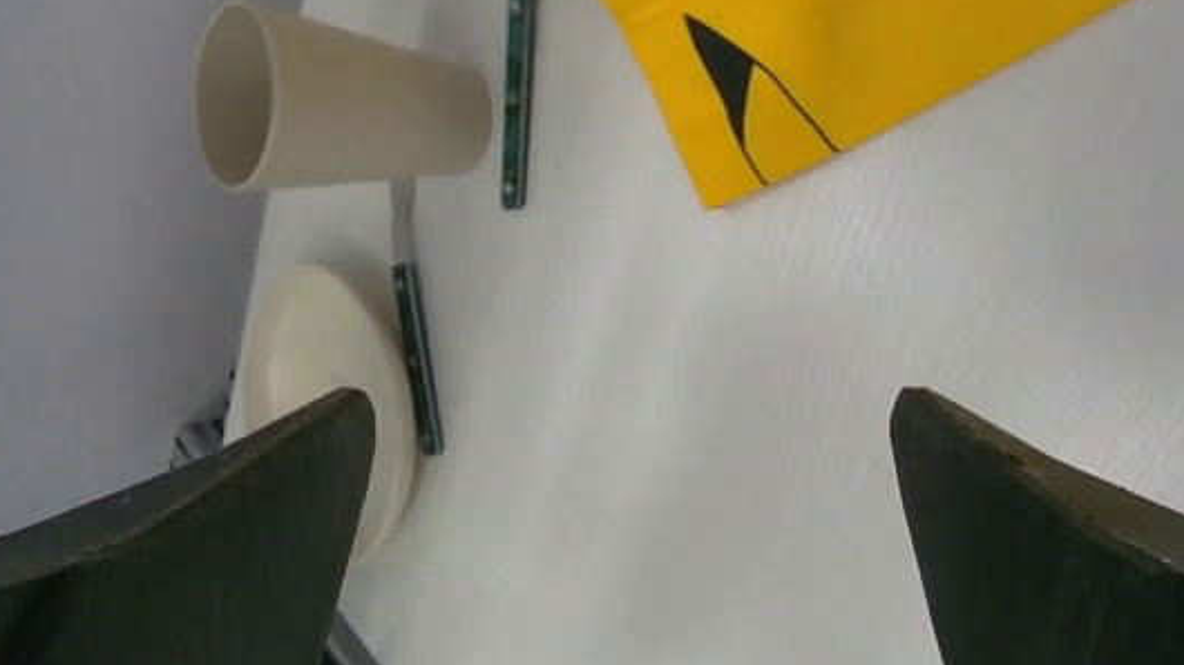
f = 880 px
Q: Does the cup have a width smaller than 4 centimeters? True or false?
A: false
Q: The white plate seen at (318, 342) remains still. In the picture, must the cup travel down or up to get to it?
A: down
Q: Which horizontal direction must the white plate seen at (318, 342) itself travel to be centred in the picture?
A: right
